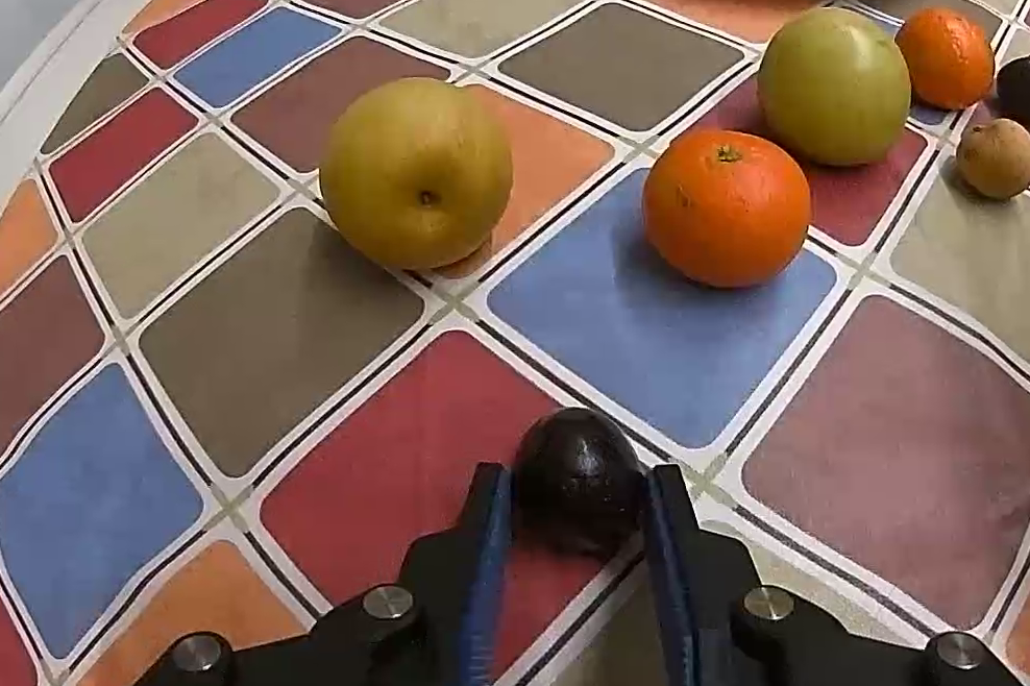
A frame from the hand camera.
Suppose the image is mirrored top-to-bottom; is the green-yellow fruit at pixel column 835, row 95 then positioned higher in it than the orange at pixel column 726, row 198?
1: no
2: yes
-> 1
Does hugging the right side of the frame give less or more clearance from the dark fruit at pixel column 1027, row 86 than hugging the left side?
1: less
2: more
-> 1
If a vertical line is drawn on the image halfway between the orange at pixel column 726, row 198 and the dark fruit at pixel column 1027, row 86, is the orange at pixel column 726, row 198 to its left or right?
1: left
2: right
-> 1
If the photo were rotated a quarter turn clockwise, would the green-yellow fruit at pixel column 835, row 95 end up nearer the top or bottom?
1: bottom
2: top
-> 1
